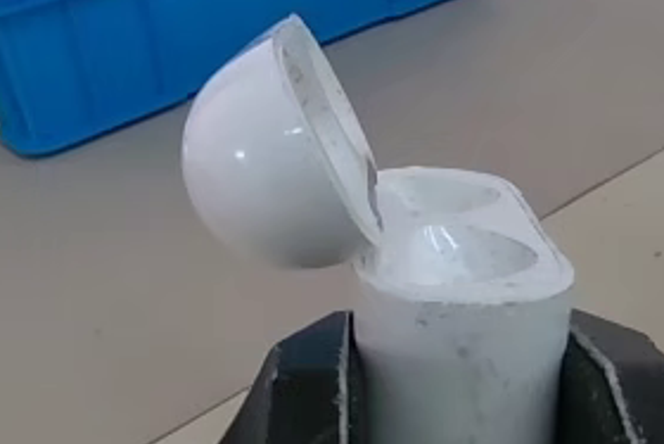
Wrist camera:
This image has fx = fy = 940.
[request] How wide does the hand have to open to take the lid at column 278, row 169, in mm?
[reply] 17 millimetres
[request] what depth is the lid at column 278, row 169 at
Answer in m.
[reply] 0.077 metres
